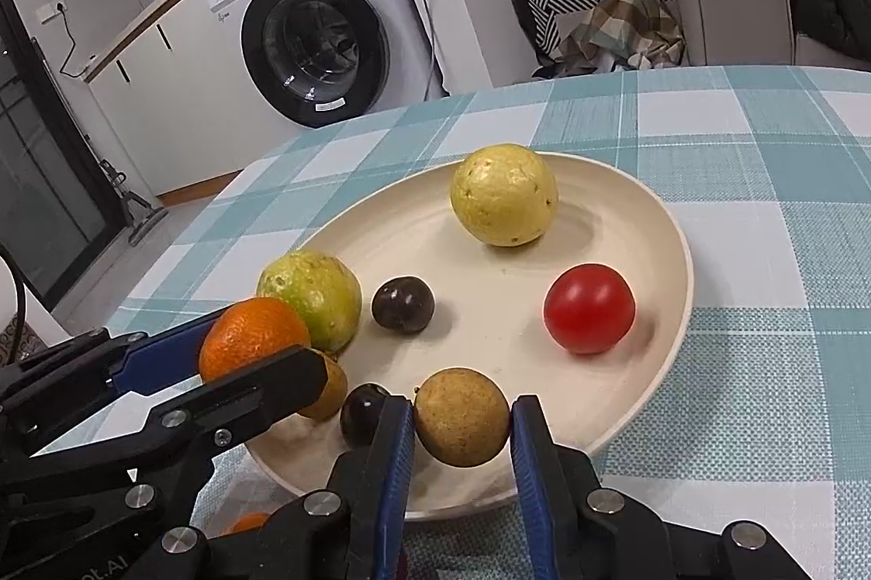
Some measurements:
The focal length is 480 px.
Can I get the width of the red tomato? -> around 0.031 m
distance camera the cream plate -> around 0.197 m
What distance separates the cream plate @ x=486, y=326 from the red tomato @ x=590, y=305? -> around 0.056 m
